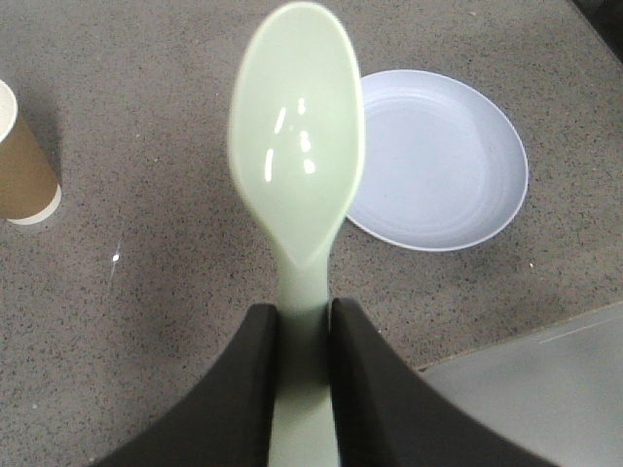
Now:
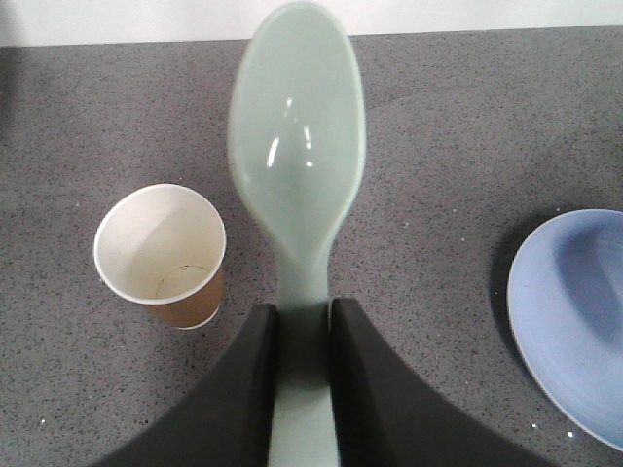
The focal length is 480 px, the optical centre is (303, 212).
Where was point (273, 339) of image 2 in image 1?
on the gripper
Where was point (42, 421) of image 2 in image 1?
out of view
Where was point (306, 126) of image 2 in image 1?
moved
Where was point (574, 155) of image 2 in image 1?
[379, 37]
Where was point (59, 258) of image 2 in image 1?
out of view
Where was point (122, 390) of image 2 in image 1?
out of view
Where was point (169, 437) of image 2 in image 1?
on the gripper
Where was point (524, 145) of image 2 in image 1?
hidden
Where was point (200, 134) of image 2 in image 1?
[32, 61]
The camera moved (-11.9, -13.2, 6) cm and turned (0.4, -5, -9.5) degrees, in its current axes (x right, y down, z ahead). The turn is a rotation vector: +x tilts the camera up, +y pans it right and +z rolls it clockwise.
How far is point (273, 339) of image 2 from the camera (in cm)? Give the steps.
Same point in image 1: it moves with the camera, so can't triangulate
Depth ~ 10.0 cm
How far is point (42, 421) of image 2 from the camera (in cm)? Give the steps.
Same point in image 1: out of view, so can't triangulate
Depth ~ 39.2 cm
